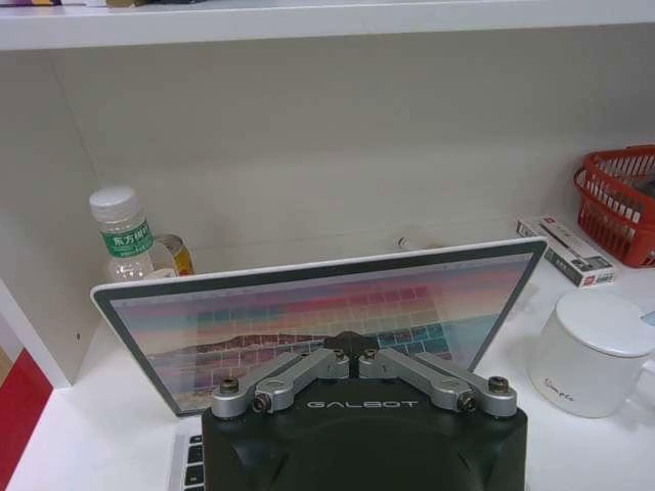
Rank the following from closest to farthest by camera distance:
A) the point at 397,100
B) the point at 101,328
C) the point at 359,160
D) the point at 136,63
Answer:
the point at 136,63
the point at 101,328
the point at 397,100
the point at 359,160

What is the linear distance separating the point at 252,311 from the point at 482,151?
1.520ft

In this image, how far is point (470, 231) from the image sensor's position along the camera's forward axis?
0.652 metres

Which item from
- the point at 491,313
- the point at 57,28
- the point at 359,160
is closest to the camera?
the point at 57,28

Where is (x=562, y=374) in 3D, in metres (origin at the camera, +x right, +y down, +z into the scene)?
(0.218, 0.115, 0.376)

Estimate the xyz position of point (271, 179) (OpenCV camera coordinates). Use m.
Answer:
(-0.083, -0.104, 0.574)

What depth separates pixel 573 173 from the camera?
0.647 metres

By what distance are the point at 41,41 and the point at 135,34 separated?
0.180ft

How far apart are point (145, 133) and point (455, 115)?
1.358ft

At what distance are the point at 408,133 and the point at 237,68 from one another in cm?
24.2

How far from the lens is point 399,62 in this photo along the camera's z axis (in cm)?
50.6

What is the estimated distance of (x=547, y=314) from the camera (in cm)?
50.0

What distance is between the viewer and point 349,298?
0.295m

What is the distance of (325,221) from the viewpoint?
24.75 inches

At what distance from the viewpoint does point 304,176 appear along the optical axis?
57.9cm

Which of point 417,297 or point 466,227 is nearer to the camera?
point 417,297

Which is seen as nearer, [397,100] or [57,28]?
[57,28]

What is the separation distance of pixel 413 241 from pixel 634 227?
29.0cm

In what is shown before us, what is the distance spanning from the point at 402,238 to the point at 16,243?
0.473 meters

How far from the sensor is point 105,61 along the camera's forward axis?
0.457 meters

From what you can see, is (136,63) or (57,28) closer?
(57,28)

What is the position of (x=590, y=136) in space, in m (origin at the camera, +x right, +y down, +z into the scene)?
(0.397, -0.178, 0.613)

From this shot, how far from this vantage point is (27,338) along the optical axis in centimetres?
37.7
